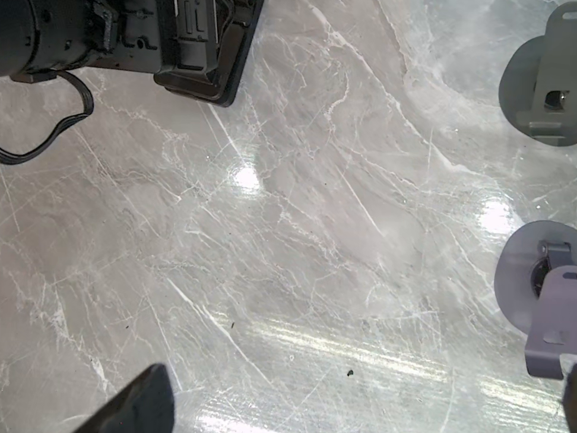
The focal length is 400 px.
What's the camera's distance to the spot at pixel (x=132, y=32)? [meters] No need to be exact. About 0.25 m.
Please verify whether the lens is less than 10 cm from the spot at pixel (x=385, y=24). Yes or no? No
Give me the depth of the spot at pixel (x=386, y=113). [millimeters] I'd estimate 326 mm.
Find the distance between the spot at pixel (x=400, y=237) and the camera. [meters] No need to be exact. Looks like 0.32 m.
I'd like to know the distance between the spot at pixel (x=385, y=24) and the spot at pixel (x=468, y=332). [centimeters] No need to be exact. Somewhere around 25 cm.
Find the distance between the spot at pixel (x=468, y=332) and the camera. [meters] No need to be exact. 0.30 m or so.
